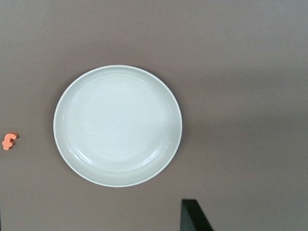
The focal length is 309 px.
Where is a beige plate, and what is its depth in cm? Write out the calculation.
Pixel: (118, 126)
Edge pixels: (53, 126), (182, 126)
Span in the image = 182 - 53 = 129 px
Real span: about 19.7 cm
Depth = focal length * real span / span in the image = 309 * 19.7 / 129 = 47.2 cm
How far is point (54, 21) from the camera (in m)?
0.463
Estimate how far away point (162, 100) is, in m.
0.480
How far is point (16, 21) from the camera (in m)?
0.463
